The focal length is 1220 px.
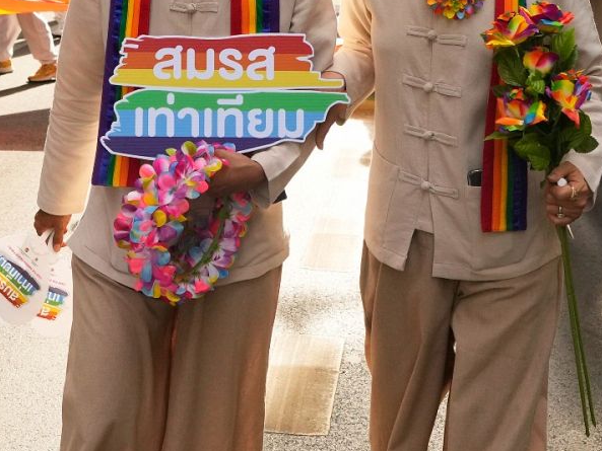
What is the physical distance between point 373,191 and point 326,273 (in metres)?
2.59

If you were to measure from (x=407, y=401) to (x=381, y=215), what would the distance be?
0.45 meters

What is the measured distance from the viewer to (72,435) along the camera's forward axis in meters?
2.74

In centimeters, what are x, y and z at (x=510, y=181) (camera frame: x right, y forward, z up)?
(47, 269, 10)

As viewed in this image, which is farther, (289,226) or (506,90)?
(289,226)

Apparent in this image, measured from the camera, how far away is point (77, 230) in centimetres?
280

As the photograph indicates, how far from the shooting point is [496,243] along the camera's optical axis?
2.72 meters

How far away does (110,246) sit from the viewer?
2.71m

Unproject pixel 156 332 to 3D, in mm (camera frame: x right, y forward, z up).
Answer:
(-323, 2825, -242)

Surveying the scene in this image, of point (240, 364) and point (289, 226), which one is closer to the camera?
point (240, 364)

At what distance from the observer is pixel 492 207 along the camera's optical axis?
269 centimetres

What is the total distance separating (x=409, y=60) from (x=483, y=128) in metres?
0.23

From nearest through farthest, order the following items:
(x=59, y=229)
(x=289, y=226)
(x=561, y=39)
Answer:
1. (x=561, y=39)
2. (x=59, y=229)
3. (x=289, y=226)

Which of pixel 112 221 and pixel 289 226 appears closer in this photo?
pixel 112 221

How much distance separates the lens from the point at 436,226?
108 inches

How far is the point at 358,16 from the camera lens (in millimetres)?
2859

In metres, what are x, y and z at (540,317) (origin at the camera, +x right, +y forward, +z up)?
(0.55, 2.80, -0.21)

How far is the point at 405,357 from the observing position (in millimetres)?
2920

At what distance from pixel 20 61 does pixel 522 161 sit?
8925 millimetres

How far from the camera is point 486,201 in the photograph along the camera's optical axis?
8.86ft

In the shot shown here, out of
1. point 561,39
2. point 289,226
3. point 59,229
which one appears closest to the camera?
point 561,39

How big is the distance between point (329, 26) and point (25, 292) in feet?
3.12

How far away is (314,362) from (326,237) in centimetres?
155
